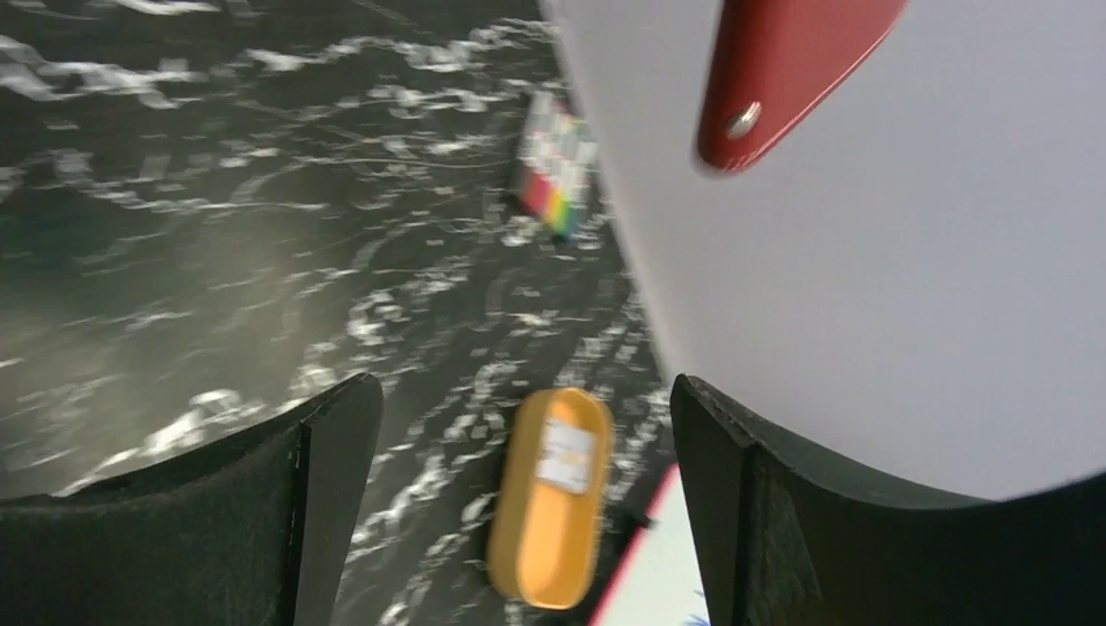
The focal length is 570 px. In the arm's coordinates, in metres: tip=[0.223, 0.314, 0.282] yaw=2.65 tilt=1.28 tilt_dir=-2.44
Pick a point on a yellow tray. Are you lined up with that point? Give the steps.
Yellow tray: pixel (543, 544)
Spot straight below the gripper: (167, 422)
Gap right in the picture ≈ 0.319 m
Gap up in the picture ≈ -0.102 m
Picture right, in the arm's axes = (cos(yaw), sin(yaw)) = (cos(2.65), sin(2.65)) = (-0.882, 0.472)
Picture up, in the arm's axes = (-sin(yaw), cos(yaw)) = (-0.472, -0.882)
Move = gap right * picture right + gap up * picture up = 0.319 * (-0.882, 0.472) + (-0.102) * (-0.472, -0.882) = (-0.233, 0.241) m
Goal = tip + move = (0.223, 0.314) + (-0.233, 0.241) = (-0.010, 0.555) m
Distance to move = sqrt((-0.233)^2 + 0.241^2) = 0.335 m
Lined up (within 0.02 m)? 0.335 >= 0.02, so no
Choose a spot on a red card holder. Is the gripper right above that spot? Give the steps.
Red card holder: pixel (793, 44)
Spot straight below the gripper: (167, 422)
Gap right in the picture ≈ -0.002 m
Gap up in the picture ≈ 0.063 m
Picture right, in the arm's axes = (cos(yaw), sin(yaw)) = (cos(2.65), sin(2.65)) = (-0.882, 0.472)
Picture up, in the arm's axes = (-sin(yaw), cos(yaw)) = (-0.472, -0.882)
Move = gap right * picture right + gap up * picture up = -0.002 * (-0.882, 0.472) + 0.063 * (-0.472, -0.882) = (-0.028, -0.057) m
Goal = tip + move = (0.223, 0.314) + (-0.028, -0.057) = (0.195, 0.257) m
Distance to move = sqrt((-0.028)^2 + (-0.057)^2) = 0.064 m
Lined up (within 0.02 m)? 0.064 >= 0.02, so no
